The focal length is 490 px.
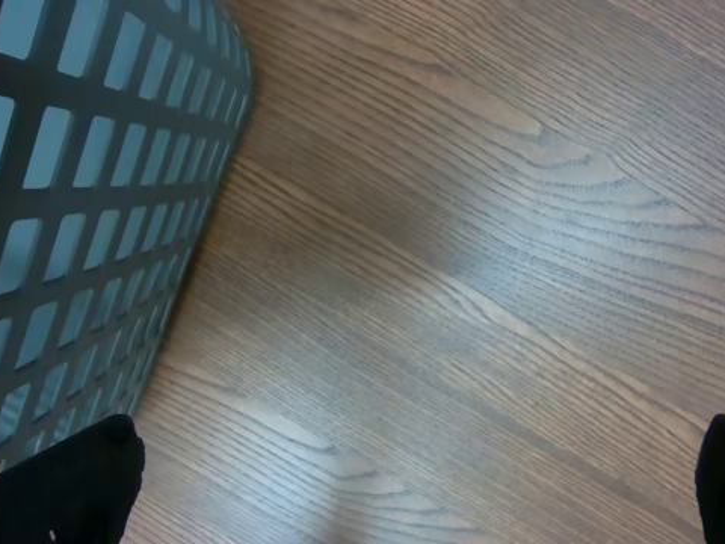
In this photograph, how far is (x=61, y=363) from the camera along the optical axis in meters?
0.220

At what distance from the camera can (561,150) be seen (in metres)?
0.331

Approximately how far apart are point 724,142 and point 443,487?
321 millimetres

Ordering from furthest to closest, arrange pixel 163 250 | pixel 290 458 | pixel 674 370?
pixel 290 458 > pixel 674 370 > pixel 163 250

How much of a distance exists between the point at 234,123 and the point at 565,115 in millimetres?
221

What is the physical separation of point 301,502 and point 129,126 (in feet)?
1.049

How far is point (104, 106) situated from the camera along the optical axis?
173 millimetres

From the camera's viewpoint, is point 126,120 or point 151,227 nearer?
point 126,120

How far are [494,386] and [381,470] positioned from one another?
112 mm

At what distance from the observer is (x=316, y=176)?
1.167 ft

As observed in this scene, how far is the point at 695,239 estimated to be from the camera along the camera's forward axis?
328 mm

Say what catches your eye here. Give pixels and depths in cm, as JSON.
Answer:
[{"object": "grey slatted basket", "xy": [43, 227], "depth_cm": 16.7}]

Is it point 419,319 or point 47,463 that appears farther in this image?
point 419,319

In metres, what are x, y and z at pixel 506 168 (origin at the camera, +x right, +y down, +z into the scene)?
(0.101, -0.072, 0.338)

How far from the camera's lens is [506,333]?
355 millimetres

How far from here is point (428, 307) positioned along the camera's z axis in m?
0.360

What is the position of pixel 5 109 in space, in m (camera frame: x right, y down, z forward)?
(-0.091, -0.041, 0.129)

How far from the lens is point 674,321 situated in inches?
13.30
